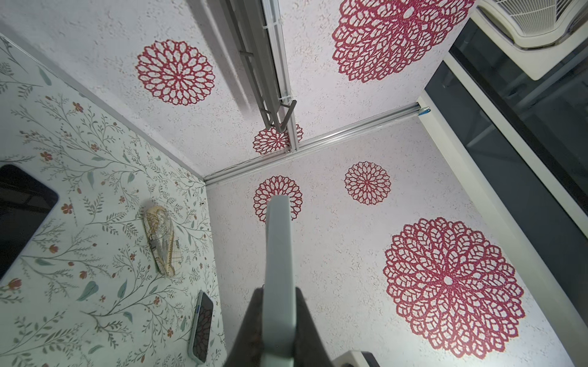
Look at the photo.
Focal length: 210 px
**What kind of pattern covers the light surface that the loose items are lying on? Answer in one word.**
Floral

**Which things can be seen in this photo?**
In view are a dark phone-like object, a clear plastic packet, a dark remote-like object with buttons, a wall with red circular designs, a white air vent and part of the gripper.

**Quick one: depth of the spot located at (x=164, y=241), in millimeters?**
461

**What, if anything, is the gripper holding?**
The gripper does not appear to be holding anything.

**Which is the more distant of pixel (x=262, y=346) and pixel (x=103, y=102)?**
pixel (x=103, y=102)

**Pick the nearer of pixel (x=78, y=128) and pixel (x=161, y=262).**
pixel (x=78, y=128)

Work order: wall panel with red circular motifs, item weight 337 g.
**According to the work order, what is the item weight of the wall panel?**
The work order gives the item weight as 337 g.

